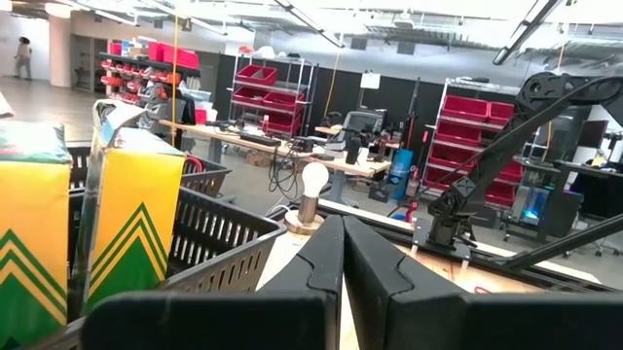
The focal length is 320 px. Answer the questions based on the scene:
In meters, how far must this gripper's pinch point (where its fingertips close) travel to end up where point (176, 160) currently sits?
0.07

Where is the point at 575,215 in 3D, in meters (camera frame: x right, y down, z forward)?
(2.541, 0.363, 3.027)

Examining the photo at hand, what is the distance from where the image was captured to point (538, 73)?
20.89 inches

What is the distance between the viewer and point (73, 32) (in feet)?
15.28

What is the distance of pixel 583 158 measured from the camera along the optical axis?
3244mm

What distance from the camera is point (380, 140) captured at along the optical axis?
265.1 cm

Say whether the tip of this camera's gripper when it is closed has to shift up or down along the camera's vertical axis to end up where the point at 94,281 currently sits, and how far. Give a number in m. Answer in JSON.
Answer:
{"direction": "down", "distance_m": 0.018}

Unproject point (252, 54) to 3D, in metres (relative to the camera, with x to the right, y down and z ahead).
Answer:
(-0.964, -1.936, 4.938)

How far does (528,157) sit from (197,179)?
4.16m

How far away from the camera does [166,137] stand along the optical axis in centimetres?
268.8

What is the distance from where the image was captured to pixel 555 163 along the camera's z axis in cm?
331.0

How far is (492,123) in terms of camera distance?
365.8 centimetres

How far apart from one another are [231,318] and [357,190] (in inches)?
131.31

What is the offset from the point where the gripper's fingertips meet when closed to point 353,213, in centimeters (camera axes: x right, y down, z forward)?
(9.5, 7.4, 72.2)

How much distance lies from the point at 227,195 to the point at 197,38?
310.4 cm

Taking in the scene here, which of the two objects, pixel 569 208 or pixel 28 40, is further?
pixel 28 40

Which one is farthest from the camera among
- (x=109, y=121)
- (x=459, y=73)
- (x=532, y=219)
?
(x=459, y=73)

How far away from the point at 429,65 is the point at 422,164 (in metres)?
1.60

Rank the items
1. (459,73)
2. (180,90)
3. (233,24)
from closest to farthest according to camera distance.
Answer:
(180,90)
(459,73)
(233,24)

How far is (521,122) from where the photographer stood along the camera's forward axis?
0.57m

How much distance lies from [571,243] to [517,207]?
348.9 cm

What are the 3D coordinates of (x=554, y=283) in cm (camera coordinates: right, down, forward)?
(48.4, 21.3, 62.8)

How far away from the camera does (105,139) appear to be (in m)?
0.11

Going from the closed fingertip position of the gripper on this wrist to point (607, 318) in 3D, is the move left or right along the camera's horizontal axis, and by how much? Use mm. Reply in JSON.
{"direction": "right", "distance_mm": 23}

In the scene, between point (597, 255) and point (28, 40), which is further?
point (28, 40)

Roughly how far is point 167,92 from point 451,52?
12.495 feet
